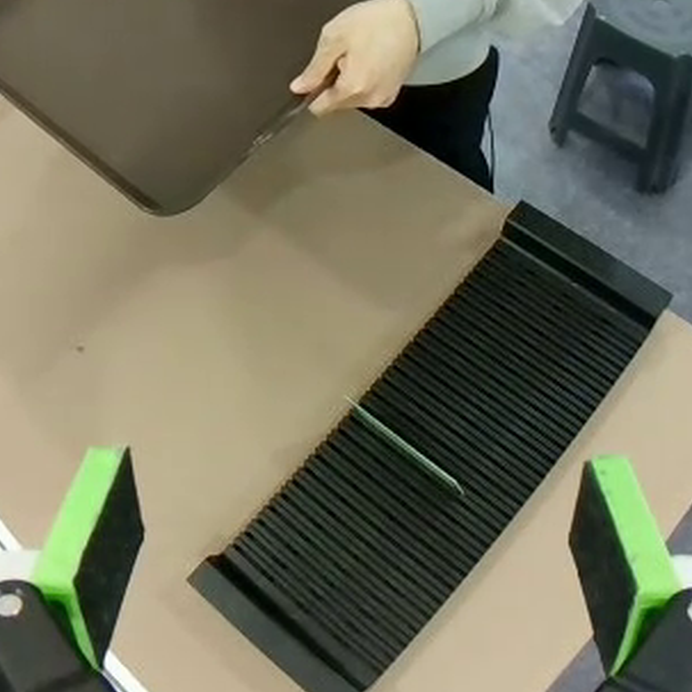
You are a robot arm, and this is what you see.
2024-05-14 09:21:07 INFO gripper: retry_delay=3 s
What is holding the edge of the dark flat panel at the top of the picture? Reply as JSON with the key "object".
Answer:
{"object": "hand"}
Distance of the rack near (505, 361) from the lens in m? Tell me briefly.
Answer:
The camera is separated from the rack near (505, 361) by 0.739 meters.
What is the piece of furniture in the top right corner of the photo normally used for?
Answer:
Sitting on
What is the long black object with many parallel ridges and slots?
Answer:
A slotted rack
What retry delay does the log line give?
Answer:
3 s
